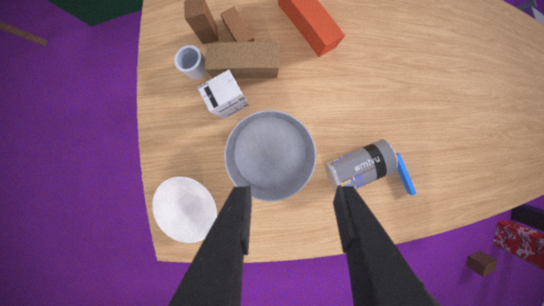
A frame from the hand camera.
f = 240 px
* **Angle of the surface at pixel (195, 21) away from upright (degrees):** 0
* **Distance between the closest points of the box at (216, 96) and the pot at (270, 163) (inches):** 1.0
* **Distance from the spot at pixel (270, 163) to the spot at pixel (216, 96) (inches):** 6.8
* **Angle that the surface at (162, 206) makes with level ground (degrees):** 52
